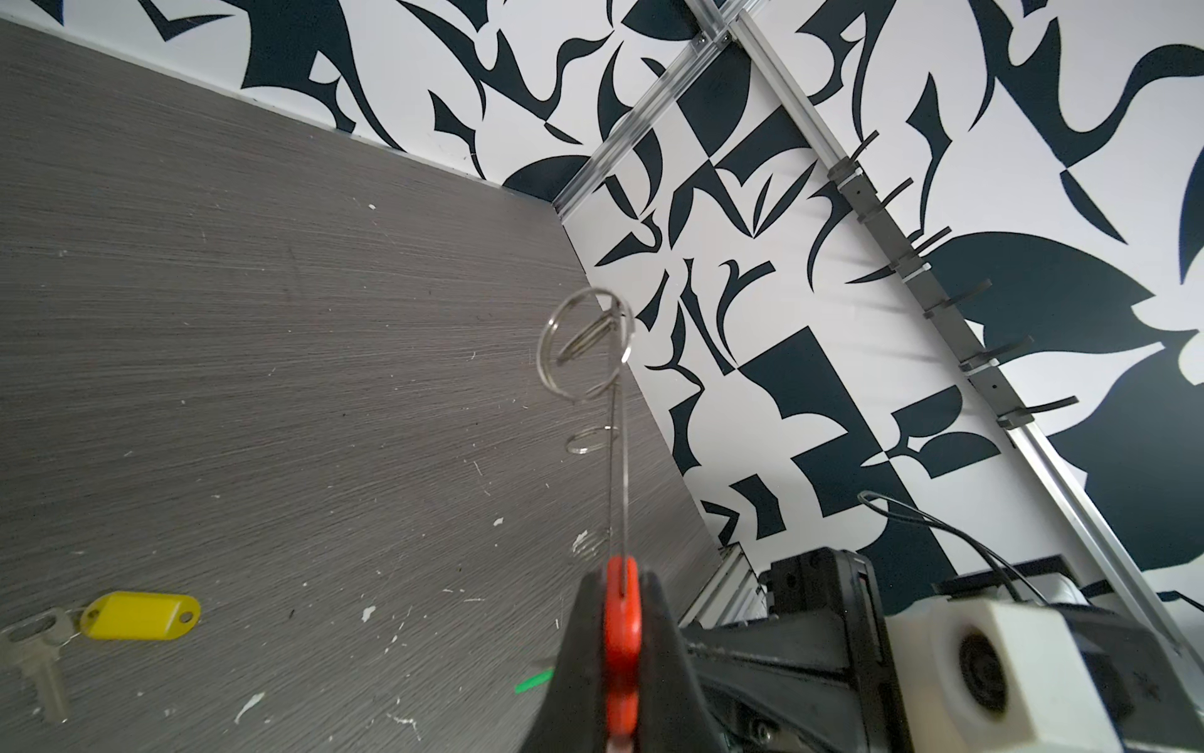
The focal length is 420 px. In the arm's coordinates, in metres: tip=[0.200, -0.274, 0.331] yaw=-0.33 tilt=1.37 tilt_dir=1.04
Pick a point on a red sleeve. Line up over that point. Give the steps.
Red sleeve: pixel (622, 625)
Spot straight below the gripper: (613, 603)
Offset right in the picture ≈ -0.010 m (as if seen from straight overhead; perspective puts the point's pixel right of the landing spot)
Offset up in the picture ≈ -0.009 m
Picture right, in the arm's axes = (cos(yaw), sin(yaw)) = (cos(-0.33), sin(-0.33)) = (0.946, -0.324)
Picture up, in the arm's axes = (-sin(yaw), cos(yaw)) = (0.324, 0.946)
Move = offset right × picture right + offset up × picture up = -0.010 × (0.946, -0.324) + (-0.009) × (0.324, 0.946) = (-0.012, -0.005) m
Target = tip + move = (0.200, -0.274) + (-0.012, -0.005) = (0.188, -0.279) m
Distance to move = √((-0.012)² + (-0.005)²) = 0.013 m
Already lined up (within 0.02 m)? 0.013 < 0.02, so yes
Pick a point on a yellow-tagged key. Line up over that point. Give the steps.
Yellow-tagged key: pixel (140, 615)
Spot straight below the gripper: (613, 603)
Offset right in the picture ≈ -0.076 m
Offset up in the picture ≈ 0.051 m (as if seen from straight overhead; perspective puts the point's pixel below the landing spot)
Picture right, in the arm's axes = (cos(yaw), sin(yaw)) = (cos(-0.33), sin(-0.33)) = (0.946, -0.324)
Picture up, in the arm's axes = (-sin(yaw), cos(yaw)) = (0.324, 0.946)
Move = offset right × picture right + offset up × picture up = -0.076 × (0.946, -0.324) + 0.051 × (0.324, 0.946) = (-0.055, 0.073) m
Target = tip + move = (0.200, -0.274) + (-0.055, 0.073) = (0.145, -0.201) m
Distance to move = √((-0.055)² + 0.073²) = 0.091 m
Already lined up (within 0.02 m)? 0.091 ≥ 0.02, so no
